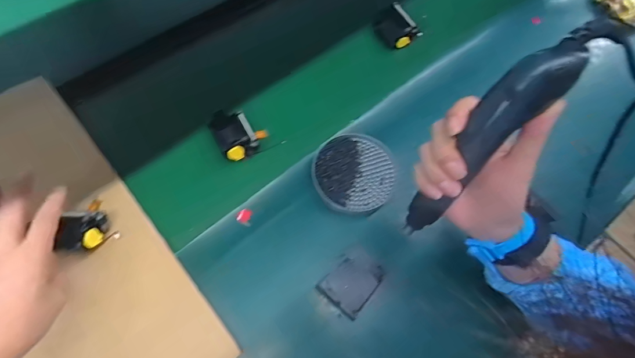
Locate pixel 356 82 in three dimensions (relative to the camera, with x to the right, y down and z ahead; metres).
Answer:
(0.066, -0.162, 0.594)

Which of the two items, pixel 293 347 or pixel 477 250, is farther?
pixel 293 347

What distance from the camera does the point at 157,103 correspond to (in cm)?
74.0

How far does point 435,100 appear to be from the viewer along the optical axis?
1.572 ft

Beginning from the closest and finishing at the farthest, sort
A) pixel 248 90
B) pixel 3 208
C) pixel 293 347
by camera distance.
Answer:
pixel 3 208 < pixel 293 347 < pixel 248 90

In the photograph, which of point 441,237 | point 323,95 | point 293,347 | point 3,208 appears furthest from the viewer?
point 323,95

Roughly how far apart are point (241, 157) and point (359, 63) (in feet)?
0.82

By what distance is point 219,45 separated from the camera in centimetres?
70.0

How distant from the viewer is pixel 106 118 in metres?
0.73

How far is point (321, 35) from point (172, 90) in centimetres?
34.4

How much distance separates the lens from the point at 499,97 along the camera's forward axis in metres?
0.27

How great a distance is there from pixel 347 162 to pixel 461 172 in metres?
0.21

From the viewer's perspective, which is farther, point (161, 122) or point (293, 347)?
point (161, 122)

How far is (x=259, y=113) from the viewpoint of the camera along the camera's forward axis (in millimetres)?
725

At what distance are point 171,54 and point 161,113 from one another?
0.12 meters

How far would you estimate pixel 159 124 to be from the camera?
75.0 cm

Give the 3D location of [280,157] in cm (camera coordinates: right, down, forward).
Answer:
(-7.9, -4.5, 74.0)

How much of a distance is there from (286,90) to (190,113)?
0.733ft

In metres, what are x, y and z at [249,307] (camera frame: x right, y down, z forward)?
(-0.087, 0.166, 0.455)

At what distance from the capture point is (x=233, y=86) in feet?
2.36

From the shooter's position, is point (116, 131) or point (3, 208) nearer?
point (3, 208)

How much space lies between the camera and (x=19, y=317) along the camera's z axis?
0.29 meters

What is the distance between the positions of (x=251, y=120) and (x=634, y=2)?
0.70 metres
